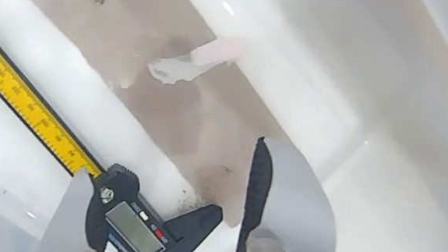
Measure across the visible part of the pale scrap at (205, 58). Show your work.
True size: about 5.0 cm
Edge pixels: (153, 77), (242, 45)
Size in pixels = sqrt((242 - 153)^2 + (77 - 45)^2) = 95 px
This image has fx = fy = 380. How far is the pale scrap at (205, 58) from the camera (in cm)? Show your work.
Distance = focal length * true size / size in pixels = 380 * 5.0 / 95 = 20.0 cm
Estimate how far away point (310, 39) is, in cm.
20.0
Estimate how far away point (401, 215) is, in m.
0.257
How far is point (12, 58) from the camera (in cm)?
18.0
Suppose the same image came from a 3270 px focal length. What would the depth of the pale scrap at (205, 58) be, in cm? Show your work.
Distance = focal length * true size / size in pixels = 3270 * 5.0 / 95 = 172.1 cm
